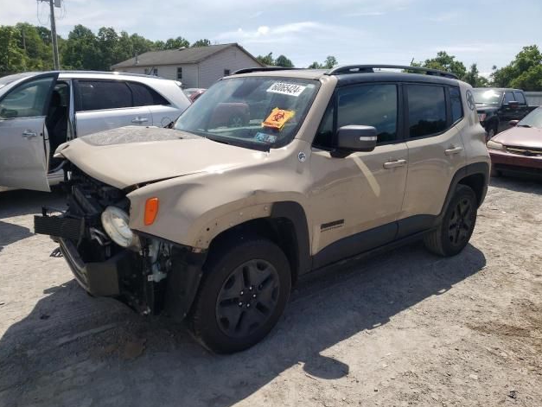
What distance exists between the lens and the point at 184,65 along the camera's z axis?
4147 cm

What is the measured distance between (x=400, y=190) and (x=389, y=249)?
57 cm

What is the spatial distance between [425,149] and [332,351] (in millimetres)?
2086

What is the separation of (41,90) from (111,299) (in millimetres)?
3813

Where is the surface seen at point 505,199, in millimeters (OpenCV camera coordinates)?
(4126, -76, 7735)

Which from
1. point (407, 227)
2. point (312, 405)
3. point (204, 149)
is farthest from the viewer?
point (407, 227)

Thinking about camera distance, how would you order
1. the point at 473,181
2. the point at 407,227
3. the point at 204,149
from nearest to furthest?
the point at 204,149
the point at 407,227
the point at 473,181

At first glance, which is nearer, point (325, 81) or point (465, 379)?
point (465, 379)

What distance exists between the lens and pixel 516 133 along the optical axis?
952 cm

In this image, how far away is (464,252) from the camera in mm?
5075

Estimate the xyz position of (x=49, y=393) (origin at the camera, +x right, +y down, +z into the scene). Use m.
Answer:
(-1.30, 1.12, 2.57)

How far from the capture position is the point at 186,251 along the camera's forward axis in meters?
2.59

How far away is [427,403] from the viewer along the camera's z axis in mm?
2615

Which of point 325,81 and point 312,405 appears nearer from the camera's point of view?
point 312,405

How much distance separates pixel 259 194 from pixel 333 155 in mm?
791

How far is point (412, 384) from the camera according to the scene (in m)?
2.79

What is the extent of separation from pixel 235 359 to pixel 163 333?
2.05 feet

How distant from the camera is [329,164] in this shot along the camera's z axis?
3.23 m

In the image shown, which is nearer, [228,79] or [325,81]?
[325,81]

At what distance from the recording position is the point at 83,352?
116 inches

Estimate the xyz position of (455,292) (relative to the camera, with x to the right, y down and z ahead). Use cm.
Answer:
(173, 83, 410)

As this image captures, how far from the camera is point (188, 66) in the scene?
40905 mm

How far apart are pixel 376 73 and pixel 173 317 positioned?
8.64 ft
